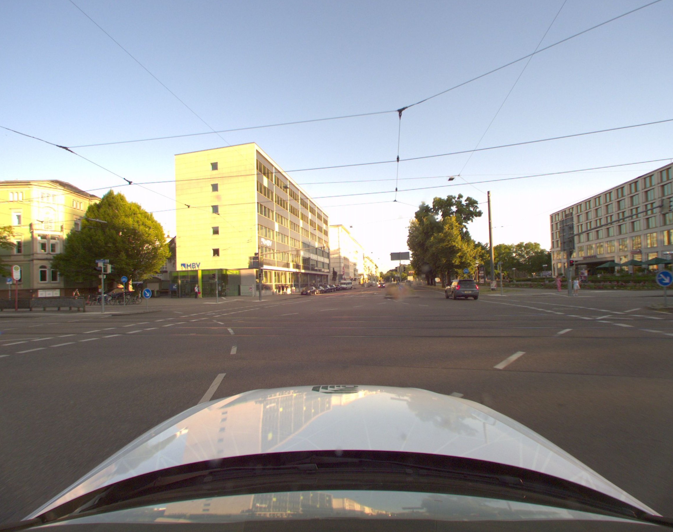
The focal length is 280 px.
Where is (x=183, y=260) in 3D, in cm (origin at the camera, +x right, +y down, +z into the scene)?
(-2416, -78, 4429)

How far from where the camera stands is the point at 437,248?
142 ft

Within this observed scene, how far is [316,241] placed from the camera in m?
75.6

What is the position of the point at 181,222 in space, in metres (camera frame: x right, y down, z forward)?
(-24.56, -6.71, 44.68)

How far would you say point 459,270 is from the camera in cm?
4088

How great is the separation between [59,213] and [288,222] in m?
33.9

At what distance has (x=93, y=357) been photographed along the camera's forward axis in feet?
20.1

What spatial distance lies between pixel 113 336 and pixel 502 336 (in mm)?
11529

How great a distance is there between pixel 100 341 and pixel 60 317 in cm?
1274

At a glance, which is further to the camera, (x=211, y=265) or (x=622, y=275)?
(x=622, y=275)

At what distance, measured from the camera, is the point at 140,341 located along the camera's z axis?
25.5ft

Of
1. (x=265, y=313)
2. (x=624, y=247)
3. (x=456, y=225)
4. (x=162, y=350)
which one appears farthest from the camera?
(x=624, y=247)

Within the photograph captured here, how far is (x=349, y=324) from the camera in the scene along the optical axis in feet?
32.5

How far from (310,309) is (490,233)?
28.3 m

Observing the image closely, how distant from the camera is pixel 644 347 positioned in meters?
5.72

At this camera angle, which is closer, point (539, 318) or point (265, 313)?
point (539, 318)

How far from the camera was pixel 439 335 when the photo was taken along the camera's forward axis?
7561 millimetres

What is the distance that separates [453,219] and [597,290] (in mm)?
18919

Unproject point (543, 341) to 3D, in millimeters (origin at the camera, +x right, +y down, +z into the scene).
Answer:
(4735, 1703, 6524)

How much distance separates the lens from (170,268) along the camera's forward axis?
7742 cm

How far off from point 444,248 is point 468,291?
23676 millimetres

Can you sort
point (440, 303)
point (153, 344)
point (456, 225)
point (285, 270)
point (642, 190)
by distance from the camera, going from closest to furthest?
point (153, 344), point (440, 303), point (456, 225), point (285, 270), point (642, 190)
